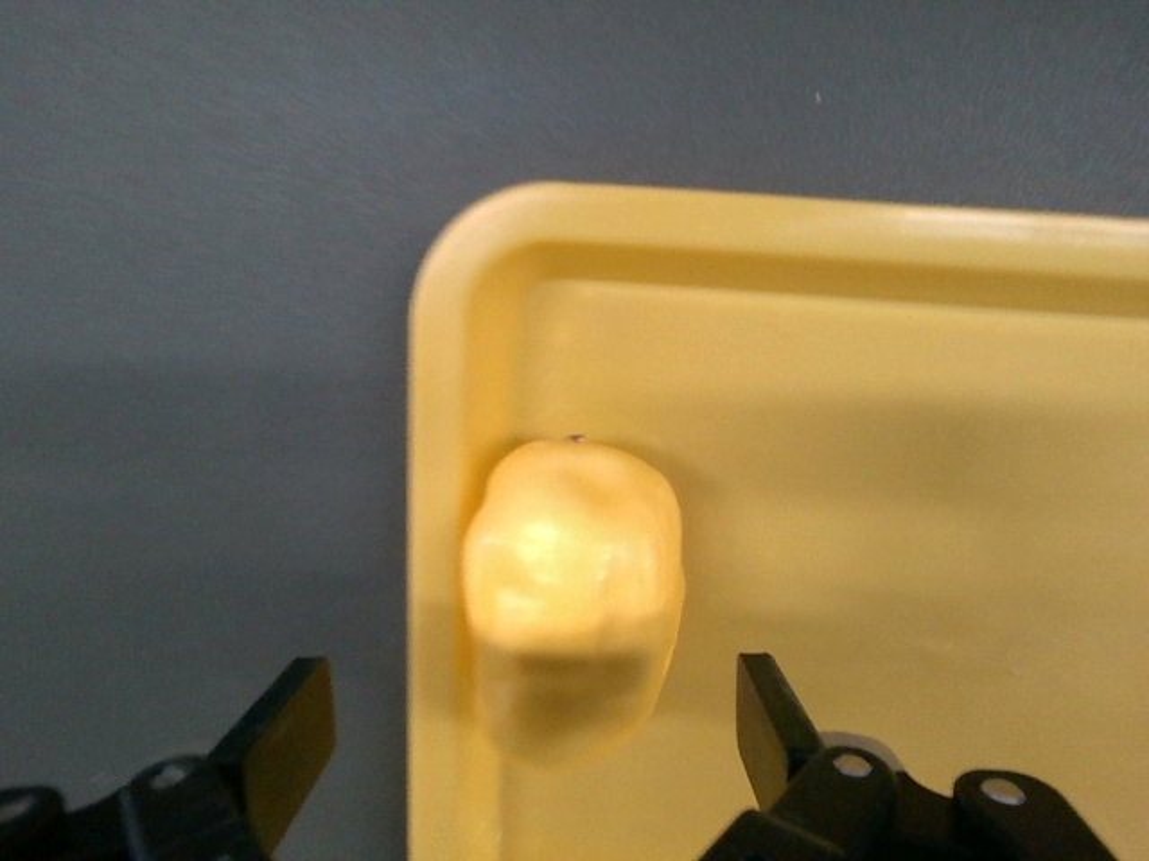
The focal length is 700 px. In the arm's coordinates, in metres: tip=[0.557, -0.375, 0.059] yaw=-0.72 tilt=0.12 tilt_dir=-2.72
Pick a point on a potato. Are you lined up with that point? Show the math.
Potato: pixel (575, 583)
Spot straight below the gripper: (544, 658)
Error right in the image ≈ 0.008 m
Error up in the image ≈ 0.021 m
Image right, in the arm's axes = (cos(yaw), sin(yaw)) = (cos(-0.72), sin(-0.72)) = (0.752, -0.659)
Image up, in the arm's axes = (-sin(yaw), cos(yaw)) = (0.659, 0.752)
Move = error right × image right + error up × image up = 0.008 × (0.752, -0.659) + 0.021 × (0.659, 0.752) = (0.020, 0.011) m
New position = tip + move = (0.557, -0.375) + (0.020, 0.011) = (0.577, -0.364) m
Length of the move = √(0.020² + 0.011²) = 0.023 m
Lined up (within 0.02 m)? 0.023 ≥ 0.02, so no
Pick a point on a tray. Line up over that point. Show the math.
Tray: pixel (862, 449)
Spot straight below the gripper: (544, 658)
Error right in the image ≈ 0.094 m
Error up in the image ≈ 0.046 m
Image right, in the arm's axes = (cos(yaw), sin(yaw)) = (cos(-0.72), sin(-0.72)) = (0.752, -0.659)
Image up, in the arm's axes = (-sin(yaw), cos(yaw)) = (0.659, 0.752)
Move = error right × image right + error up × image up = 0.094 × (0.752, -0.659) + 0.046 × (0.659, 0.752) = (0.101, -0.027) m
New position = tip + move = (0.557, -0.375) + (0.101, -0.027) = (0.658, -0.402) m
Length of the move = √(0.101² + (-0.027)²) = 0.105 m
Lined up before the move (within 0.02 m)? 0.105 ≥ 0.02, so no
